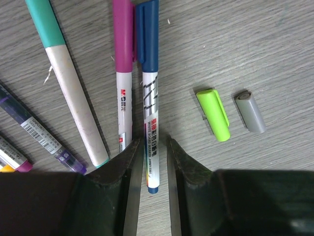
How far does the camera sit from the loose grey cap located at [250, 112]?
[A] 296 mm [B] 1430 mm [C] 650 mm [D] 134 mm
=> [D]
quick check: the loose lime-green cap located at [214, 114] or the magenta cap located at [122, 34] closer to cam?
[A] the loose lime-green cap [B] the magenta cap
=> [B]
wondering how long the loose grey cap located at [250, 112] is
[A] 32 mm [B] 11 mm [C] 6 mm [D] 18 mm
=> [A]
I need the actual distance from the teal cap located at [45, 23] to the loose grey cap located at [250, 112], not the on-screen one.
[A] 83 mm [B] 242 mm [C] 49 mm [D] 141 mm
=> [D]
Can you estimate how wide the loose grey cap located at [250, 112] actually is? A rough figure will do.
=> 12 mm
